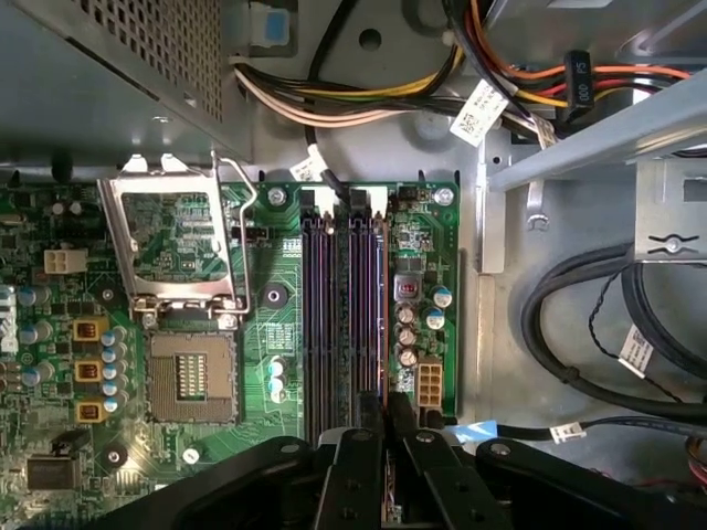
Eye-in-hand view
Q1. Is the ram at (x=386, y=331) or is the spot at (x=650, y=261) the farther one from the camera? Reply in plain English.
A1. I'd go with the ram at (x=386, y=331).

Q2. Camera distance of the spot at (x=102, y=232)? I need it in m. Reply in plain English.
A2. It's roughly 0.191 metres from the lens.

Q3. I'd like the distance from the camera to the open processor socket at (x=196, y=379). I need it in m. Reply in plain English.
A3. I'd say 0.194 metres.

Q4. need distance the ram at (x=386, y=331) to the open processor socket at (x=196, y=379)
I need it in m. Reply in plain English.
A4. approx 0.088 metres

